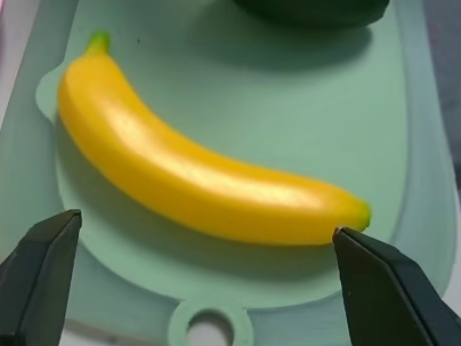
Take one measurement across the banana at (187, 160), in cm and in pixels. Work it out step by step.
Actual span ≈ 13.4 cm
Edge pixels: (61, 78), (316, 244)
Span in pixels = √((316 − 61)² + (244 − 78)²) = 304 px
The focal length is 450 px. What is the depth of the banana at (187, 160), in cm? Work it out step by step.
Distance = focal length × actual span ÷ span in pixels = 450 × 13.4 ÷ 304 = 19.8 cm
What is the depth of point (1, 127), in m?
0.229
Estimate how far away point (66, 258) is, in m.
0.112
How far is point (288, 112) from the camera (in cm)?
23.1
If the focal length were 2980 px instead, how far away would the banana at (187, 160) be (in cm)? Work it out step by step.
Distance = focal length × actual span ÷ span in pixels = 2980 × 13.4 ÷ 304 = 131.4 cm
